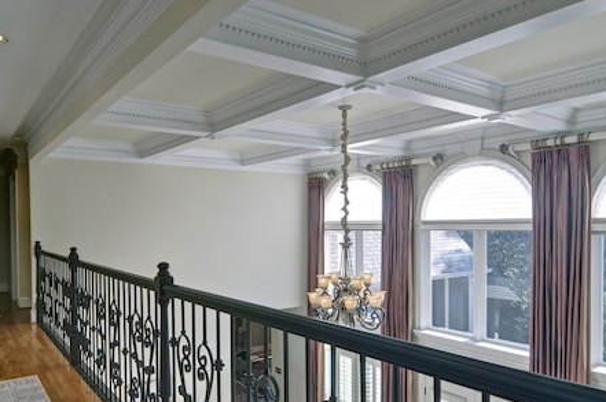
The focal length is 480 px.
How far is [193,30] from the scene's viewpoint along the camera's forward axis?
7.29 feet

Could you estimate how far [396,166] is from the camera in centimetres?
662

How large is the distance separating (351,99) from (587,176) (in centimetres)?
242

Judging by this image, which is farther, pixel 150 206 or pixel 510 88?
pixel 150 206

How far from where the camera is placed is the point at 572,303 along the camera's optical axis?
181 inches

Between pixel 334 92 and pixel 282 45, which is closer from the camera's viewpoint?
pixel 282 45

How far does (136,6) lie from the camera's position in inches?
98.8

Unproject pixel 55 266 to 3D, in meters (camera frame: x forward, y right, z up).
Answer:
(4.93, -2.54, -0.68)

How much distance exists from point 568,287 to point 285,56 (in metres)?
3.73

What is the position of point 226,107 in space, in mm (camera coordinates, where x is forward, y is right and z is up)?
(4654, -730, 883)

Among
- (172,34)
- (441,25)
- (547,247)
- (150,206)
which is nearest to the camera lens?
(172,34)

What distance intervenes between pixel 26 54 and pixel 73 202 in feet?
11.5

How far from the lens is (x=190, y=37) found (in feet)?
7.56

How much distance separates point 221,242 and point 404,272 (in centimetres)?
302

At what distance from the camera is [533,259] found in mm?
4981

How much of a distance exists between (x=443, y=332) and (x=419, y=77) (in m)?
3.94

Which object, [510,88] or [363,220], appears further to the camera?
[363,220]

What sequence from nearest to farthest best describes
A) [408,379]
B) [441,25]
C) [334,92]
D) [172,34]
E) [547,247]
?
[172,34]
[441,25]
[334,92]
[547,247]
[408,379]

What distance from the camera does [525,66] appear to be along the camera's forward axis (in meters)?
3.56

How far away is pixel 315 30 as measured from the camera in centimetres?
289

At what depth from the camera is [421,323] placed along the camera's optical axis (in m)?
6.37

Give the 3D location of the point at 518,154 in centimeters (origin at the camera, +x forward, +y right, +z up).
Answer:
(532, 242, 52)

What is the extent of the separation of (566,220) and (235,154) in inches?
192
